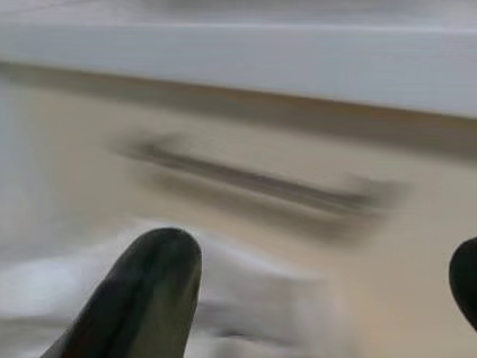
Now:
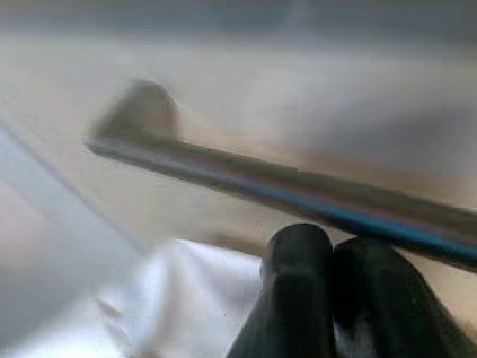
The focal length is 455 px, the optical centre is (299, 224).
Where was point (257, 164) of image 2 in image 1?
[202, 165]
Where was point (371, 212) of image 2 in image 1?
[240, 180]
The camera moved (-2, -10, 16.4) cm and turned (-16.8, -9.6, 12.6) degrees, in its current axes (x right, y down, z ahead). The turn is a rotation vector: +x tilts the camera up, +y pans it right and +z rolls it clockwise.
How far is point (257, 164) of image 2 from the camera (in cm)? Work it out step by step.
Same point in image 1: (202, 165)
Lens distortion: small
With the camera's turn undone = (202, 165) rotated by (16.8, 9.6, -12.6) degrees = (249, 40)
Parallax in y = 40 − 164 = -124 px
Pixels from centre = 40 − 224 = -184 px
Depth = (focal length × move down − pixels from centre × move ahead) ÷ parallax = (455 × (-10) − (-184) × 16.4) ÷ (-124) = (-4550 − (-3017.6)) ÷ (-124) = -1532.4 ÷ (-124) = 12.4 cm
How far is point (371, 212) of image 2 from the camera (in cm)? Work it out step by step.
Same point in image 1: (240, 180)
Lens distortion: small
With the camera's turn undone = (240, 180) rotated by (16.8, 9.6, -12.6) degrees = (291, 46)
Parallax in y = 46 − 212 = -166 px
Pixels from centre = 46 − 224 = -178 px
Depth = (focal length × move down − pixels from centre × move ahead) ÷ parallax = (455 × (-10) − (-178) × 16.4) ÷ (-166) = (-4550 − (-2919.2)) ÷ (-166) = -1630.8 ÷ (-166) = 9.8 cm
